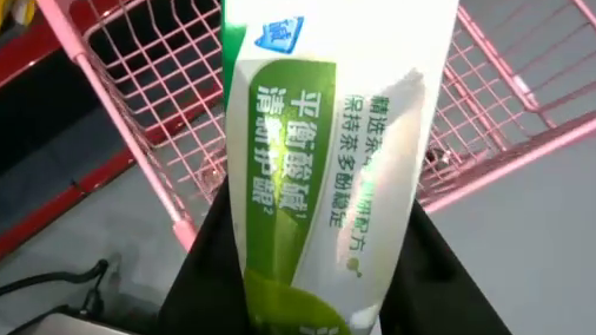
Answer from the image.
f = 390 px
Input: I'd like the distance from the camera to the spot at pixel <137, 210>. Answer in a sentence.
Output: I'd estimate 37.6in.
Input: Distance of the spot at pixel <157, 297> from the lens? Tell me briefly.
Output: Approximately 36.8in.
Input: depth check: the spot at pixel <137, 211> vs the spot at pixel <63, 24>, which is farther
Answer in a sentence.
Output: That would be the spot at pixel <137, 211>.
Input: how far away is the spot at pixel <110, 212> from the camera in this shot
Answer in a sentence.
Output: It's 37.4in away.
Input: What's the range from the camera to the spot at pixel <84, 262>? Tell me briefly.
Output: Roughly 36.8in.
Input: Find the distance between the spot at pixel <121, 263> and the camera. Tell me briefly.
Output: 37.0in.
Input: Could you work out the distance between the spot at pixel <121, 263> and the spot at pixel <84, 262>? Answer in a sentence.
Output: My estimate is 3.8in.
